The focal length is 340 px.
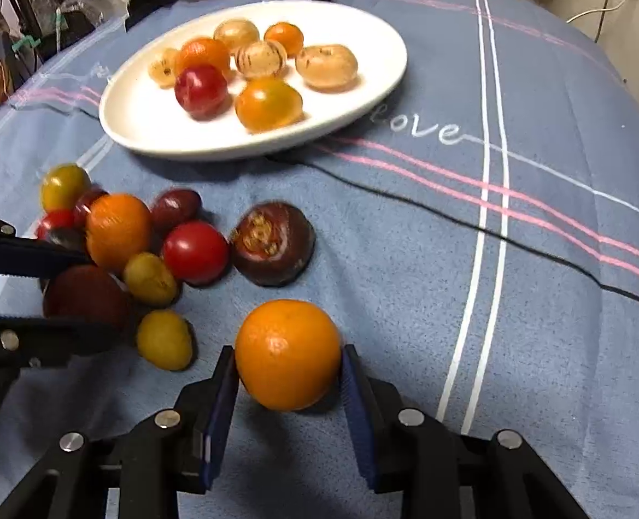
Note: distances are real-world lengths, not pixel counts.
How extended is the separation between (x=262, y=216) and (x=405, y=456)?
12.4 cm

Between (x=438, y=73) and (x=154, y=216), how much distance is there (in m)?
0.247

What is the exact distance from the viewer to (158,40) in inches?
10.51

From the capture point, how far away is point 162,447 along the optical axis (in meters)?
0.062

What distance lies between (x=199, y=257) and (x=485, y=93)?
0.815 ft

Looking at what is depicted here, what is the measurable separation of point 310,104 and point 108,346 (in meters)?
0.202

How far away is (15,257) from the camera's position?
10.3 centimetres

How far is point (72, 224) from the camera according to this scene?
172 mm

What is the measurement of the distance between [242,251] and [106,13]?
1.319 m

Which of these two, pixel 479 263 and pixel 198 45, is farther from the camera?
pixel 198 45

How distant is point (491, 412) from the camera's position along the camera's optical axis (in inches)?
4.84

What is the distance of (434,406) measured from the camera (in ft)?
0.421

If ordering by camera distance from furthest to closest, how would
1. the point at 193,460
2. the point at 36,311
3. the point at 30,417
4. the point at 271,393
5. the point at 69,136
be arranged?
the point at 69,136 → the point at 36,311 → the point at 30,417 → the point at 271,393 → the point at 193,460

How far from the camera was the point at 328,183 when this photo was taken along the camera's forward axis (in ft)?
0.616

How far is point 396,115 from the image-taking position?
0.717 feet

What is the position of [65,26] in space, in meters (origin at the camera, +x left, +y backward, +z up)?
(1.164, -0.954, 1.140)

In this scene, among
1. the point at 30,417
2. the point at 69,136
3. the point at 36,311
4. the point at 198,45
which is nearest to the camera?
the point at 30,417

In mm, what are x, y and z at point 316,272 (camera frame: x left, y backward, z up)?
(1, -159, -6)

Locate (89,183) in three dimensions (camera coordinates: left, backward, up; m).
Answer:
(0.167, -0.200, 0.058)

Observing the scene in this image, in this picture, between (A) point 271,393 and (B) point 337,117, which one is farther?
(B) point 337,117

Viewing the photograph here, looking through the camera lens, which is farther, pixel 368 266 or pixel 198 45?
pixel 198 45

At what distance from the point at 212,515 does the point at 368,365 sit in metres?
0.096

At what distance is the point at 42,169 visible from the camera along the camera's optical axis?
9.04 inches
